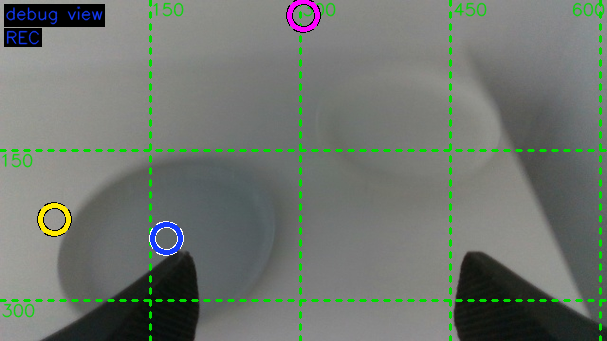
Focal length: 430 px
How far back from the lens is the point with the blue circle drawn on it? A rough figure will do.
~15 inches.

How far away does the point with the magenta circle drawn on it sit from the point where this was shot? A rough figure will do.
~22 inches.

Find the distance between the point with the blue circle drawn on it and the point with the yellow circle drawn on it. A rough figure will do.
~4 inches.

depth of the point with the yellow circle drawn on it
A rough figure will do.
~16 inches.

